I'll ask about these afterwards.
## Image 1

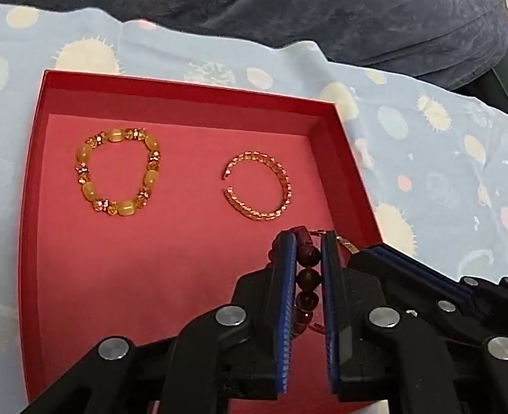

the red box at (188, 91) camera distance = 10.8 inches.
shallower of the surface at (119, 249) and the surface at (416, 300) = The surface at (416, 300).
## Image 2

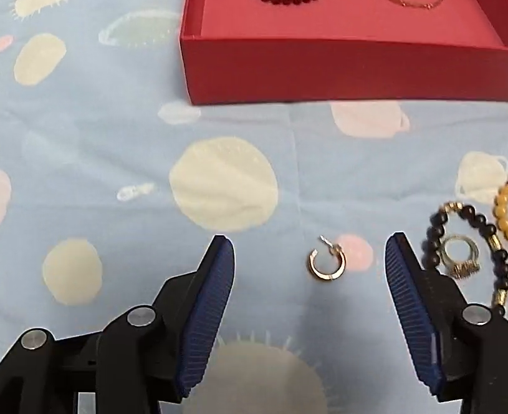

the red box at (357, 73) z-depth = 7.4 inches.
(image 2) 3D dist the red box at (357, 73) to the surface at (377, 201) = 2.7 inches.
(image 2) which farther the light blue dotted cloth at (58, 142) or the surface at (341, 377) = The light blue dotted cloth at (58, 142).
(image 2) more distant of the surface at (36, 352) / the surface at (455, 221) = The surface at (455, 221).
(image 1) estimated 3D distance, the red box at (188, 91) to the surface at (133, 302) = 6.1 inches.
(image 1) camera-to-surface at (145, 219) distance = 10.4 inches.
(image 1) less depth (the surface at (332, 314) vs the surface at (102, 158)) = The surface at (332, 314).
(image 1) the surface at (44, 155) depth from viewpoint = 9.8 inches.
